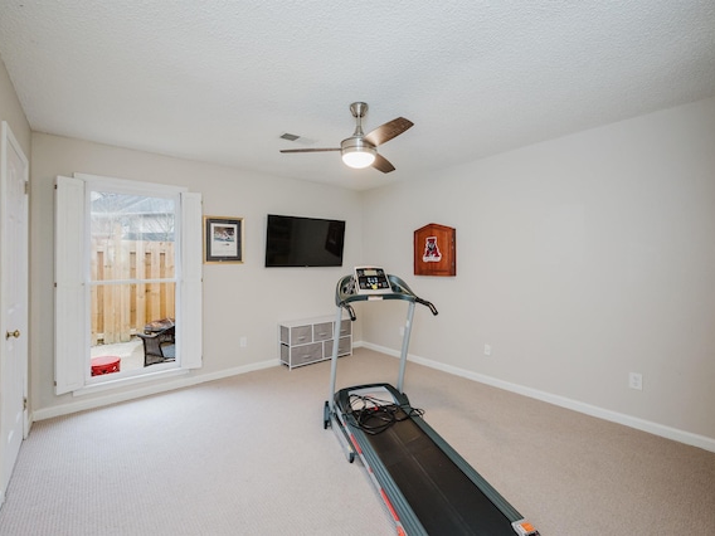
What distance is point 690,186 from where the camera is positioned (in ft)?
8.48

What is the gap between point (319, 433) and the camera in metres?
2.80

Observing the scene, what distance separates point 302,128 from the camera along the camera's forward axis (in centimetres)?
302

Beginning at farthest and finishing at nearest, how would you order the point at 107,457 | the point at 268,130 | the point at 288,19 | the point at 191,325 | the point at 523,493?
the point at 191,325
the point at 268,130
the point at 107,457
the point at 523,493
the point at 288,19

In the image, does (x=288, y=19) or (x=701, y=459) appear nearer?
(x=288, y=19)

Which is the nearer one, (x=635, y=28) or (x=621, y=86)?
(x=635, y=28)

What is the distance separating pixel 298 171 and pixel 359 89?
7.36 ft

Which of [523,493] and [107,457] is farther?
[107,457]

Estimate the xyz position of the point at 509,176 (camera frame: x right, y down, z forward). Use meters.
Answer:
(1.63, -0.98, 3.66)

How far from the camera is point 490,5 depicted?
160cm

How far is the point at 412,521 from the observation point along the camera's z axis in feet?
5.53

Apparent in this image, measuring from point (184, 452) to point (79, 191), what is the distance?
257 cm

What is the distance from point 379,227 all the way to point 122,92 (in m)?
3.59

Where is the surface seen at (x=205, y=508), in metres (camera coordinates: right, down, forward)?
(-0.87, 1.38, 1.95)

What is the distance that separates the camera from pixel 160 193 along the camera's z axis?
376 cm

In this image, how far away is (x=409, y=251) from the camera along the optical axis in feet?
15.9

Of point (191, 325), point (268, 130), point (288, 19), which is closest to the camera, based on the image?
point (288, 19)

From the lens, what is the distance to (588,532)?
1755 mm

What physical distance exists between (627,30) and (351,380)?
3711mm

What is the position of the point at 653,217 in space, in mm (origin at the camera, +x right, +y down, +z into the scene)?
(2410, -415, 2754)

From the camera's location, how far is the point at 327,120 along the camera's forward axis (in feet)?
9.28

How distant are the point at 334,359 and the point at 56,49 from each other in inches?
109

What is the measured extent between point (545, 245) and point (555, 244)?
93 mm
